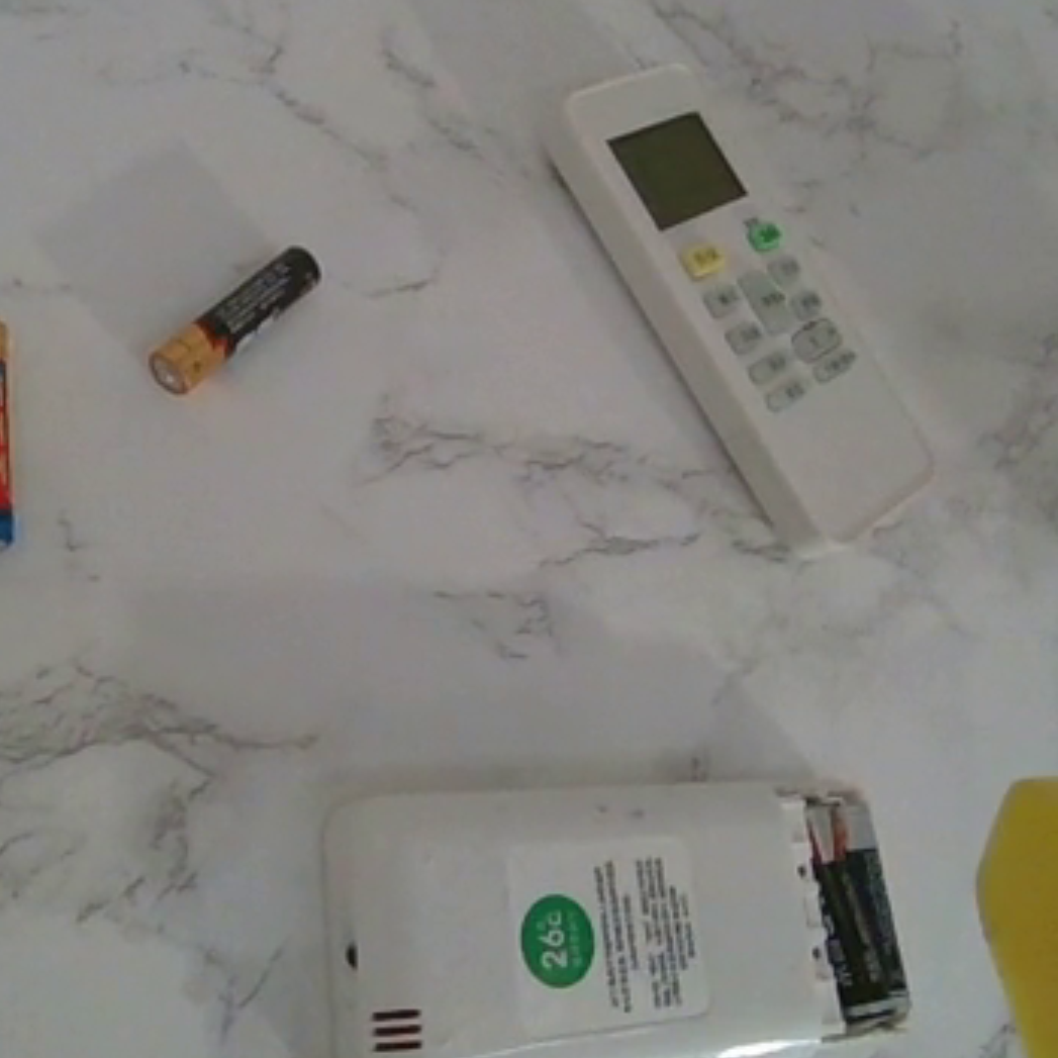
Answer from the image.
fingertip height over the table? 12.2 cm
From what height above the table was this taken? 21.2 cm
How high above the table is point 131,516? 0.0 cm
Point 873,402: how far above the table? 1.7 cm
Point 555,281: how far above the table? 0.0 cm
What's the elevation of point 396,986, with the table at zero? 1.7 cm
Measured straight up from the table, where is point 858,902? 1.6 cm
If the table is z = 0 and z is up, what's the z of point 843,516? 1.6 cm
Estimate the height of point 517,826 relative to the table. 1.7 cm
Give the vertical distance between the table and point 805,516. 1.5 cm
